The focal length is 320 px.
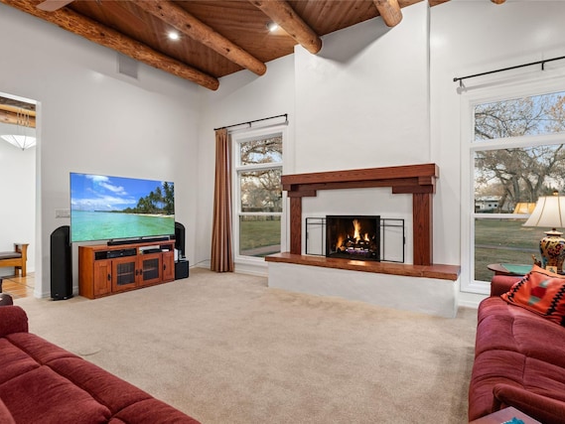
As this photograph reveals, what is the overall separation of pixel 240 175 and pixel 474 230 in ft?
12.6

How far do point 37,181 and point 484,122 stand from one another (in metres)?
5.49

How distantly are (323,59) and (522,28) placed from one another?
2.29m

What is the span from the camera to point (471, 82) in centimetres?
367

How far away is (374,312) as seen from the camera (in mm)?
3461

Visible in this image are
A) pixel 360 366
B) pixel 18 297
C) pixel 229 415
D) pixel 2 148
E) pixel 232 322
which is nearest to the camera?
pixel 229 415

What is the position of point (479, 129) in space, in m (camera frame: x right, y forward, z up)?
(2.29, 3.73, 0.96)

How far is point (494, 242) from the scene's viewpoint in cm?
372

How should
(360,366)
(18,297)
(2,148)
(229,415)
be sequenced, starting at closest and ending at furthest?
(229,415) < (360,366) < (18,297) < (2,148)

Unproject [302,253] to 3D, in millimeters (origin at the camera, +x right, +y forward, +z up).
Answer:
(291, 4693, -610)

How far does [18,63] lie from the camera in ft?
12.8

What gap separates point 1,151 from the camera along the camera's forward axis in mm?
5597

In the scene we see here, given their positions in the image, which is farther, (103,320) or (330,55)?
(330,55)

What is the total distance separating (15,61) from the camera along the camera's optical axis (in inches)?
152

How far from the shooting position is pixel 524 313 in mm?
2106

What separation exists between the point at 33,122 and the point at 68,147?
2217 millimetres

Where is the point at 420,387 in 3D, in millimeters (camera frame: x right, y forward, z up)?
(852, 1975, -1084)

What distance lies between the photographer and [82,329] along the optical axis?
3003 mm

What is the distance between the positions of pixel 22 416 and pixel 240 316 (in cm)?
232

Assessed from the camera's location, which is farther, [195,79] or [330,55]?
[195,79]

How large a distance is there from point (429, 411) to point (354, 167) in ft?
10.00

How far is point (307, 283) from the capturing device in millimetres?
4236
